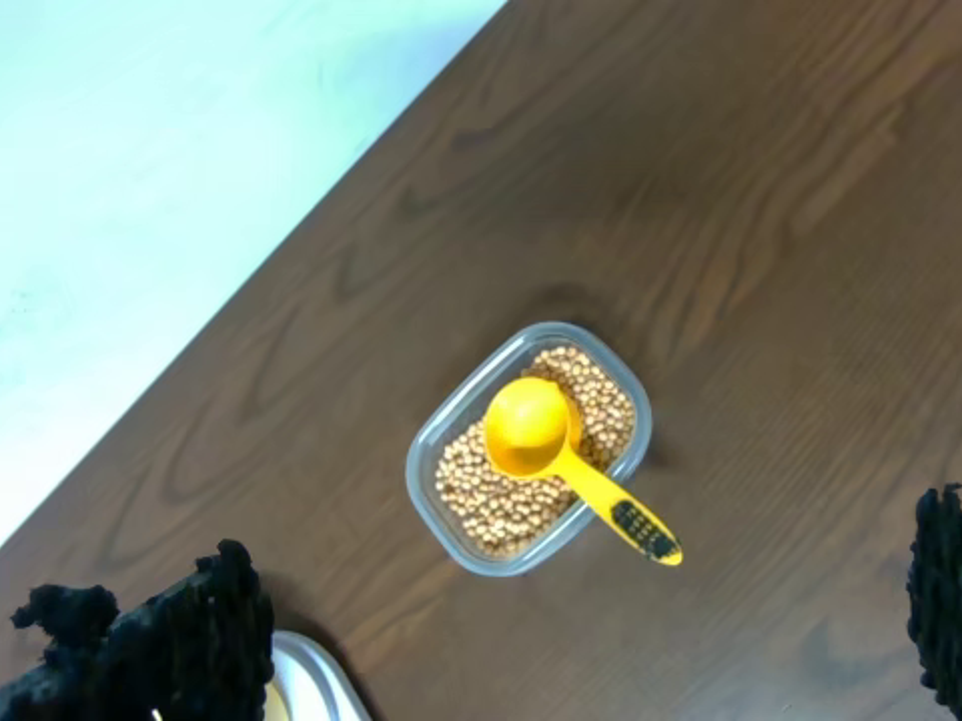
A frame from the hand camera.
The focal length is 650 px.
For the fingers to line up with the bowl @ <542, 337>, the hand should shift 1.7 cm to the left.
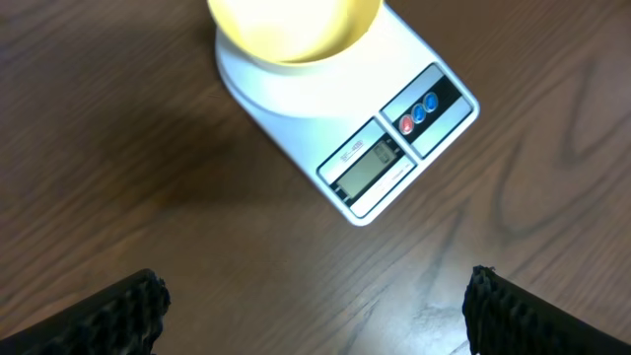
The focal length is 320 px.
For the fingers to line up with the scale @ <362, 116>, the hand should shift 3.7 cm to the right.
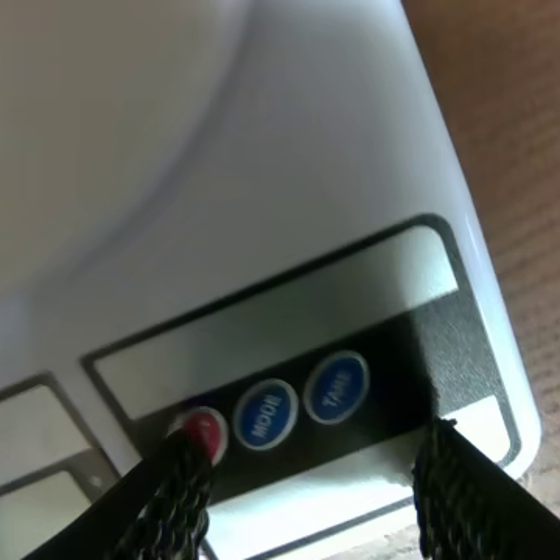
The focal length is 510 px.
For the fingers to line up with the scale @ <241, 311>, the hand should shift 1.1 cm to the left.
